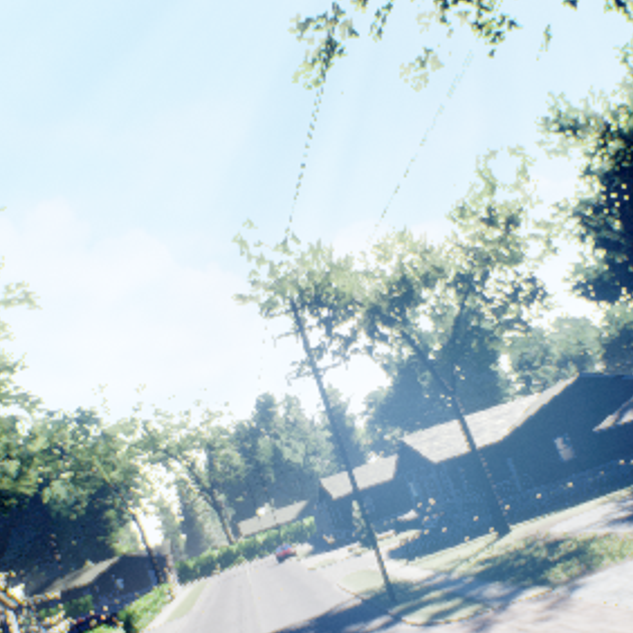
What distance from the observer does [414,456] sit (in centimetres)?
4717

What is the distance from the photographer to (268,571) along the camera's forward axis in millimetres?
64159

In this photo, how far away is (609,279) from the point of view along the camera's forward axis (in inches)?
2253

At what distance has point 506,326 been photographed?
35201mm

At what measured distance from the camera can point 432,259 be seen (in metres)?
38.7

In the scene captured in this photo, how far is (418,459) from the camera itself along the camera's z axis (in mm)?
46285

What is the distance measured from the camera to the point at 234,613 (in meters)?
39.0

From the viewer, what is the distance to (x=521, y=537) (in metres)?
31.2

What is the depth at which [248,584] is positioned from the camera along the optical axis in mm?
56671

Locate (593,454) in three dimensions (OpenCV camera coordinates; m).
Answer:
(16.99, 8.69, 42.87)
